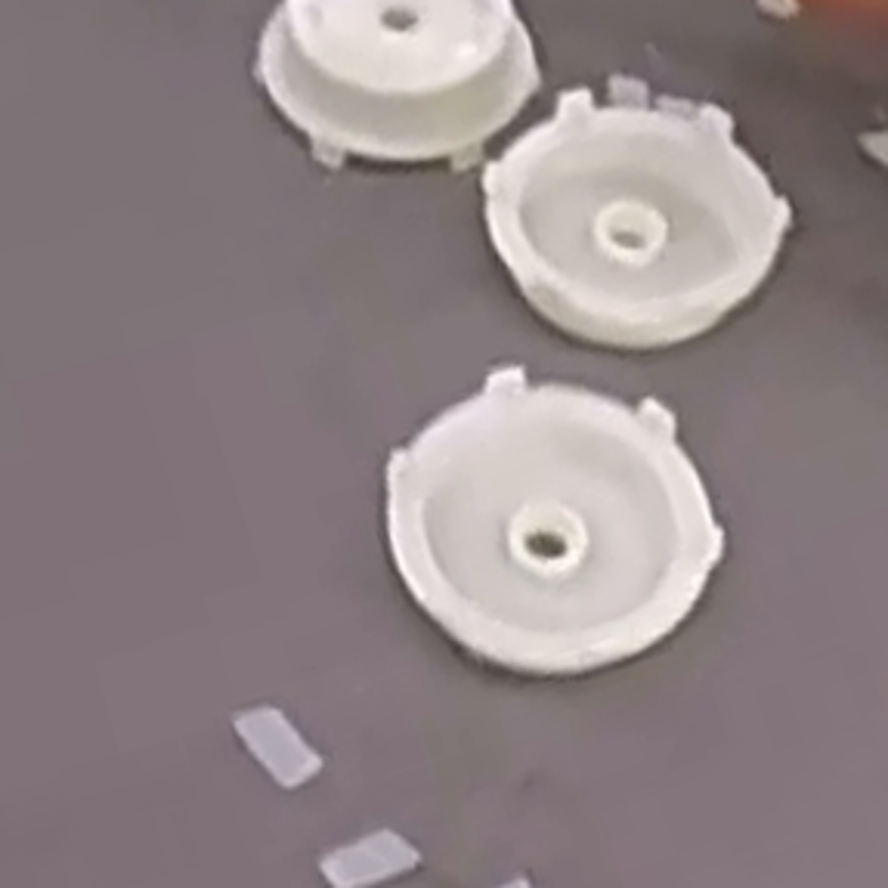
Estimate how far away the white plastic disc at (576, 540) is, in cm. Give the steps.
Edge pixels: (385, 529), (723, 529)
True size ≈ 6.2 cm
Size in pixels = 723 - 385 = 338 px
Focal length ≈ 2430 px
Depth = focal length × true size / size in pixels = 2430 × 6.2 / 338 = 44.6 cm
